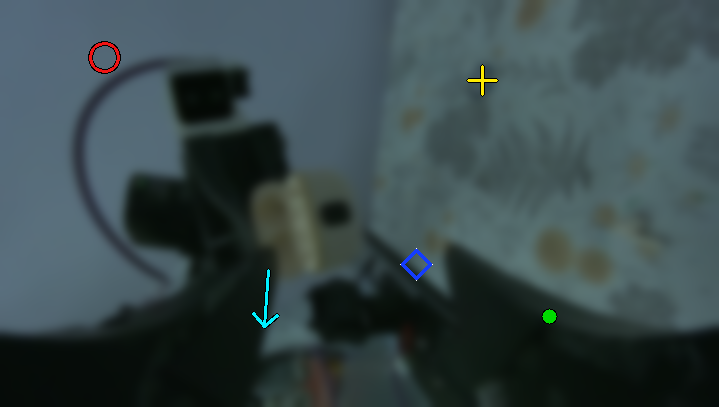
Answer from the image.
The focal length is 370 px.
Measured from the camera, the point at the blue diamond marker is 56.7 cm away.
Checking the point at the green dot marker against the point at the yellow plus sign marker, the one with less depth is the point at the green dot marker.
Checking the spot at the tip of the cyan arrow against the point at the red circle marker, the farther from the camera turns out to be the point at the red circle marker.
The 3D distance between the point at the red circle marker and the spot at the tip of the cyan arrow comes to 73.3 cm.
